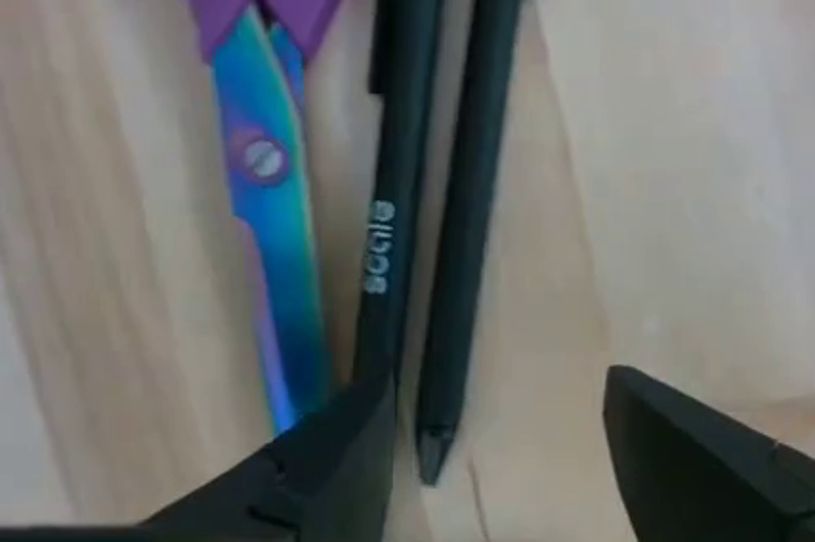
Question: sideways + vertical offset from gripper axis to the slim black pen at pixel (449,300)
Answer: left: 0.4 inches, up: 0.4 inches

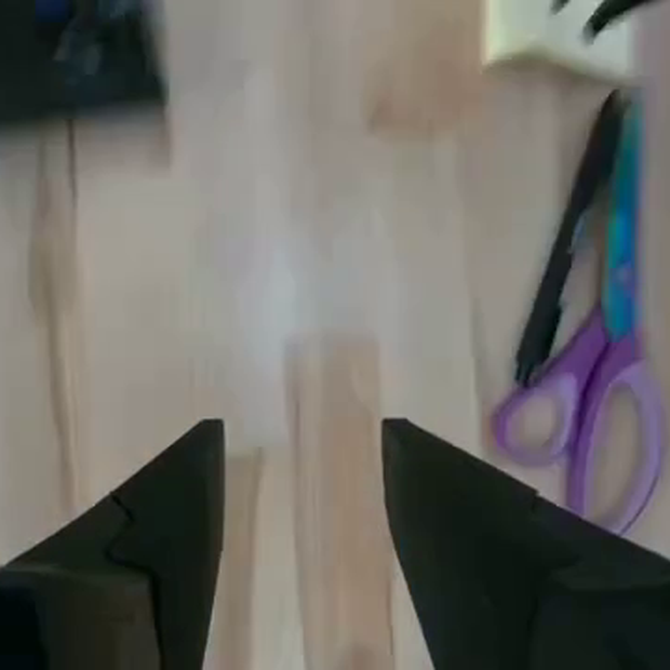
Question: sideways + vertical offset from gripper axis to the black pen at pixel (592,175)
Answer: right: 5.8 inches, up: 1.3 inches

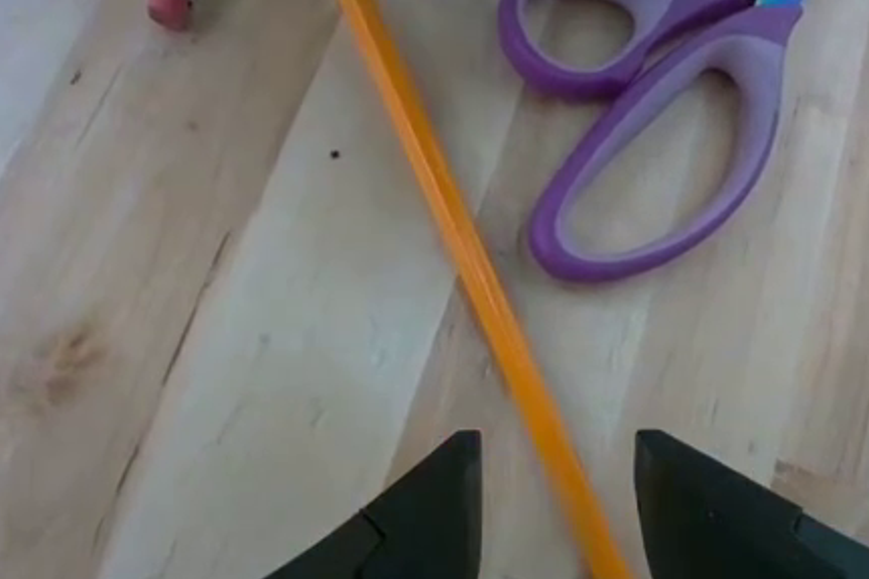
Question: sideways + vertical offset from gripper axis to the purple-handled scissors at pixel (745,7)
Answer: right: 2.1 inches, up: 3.2 inches

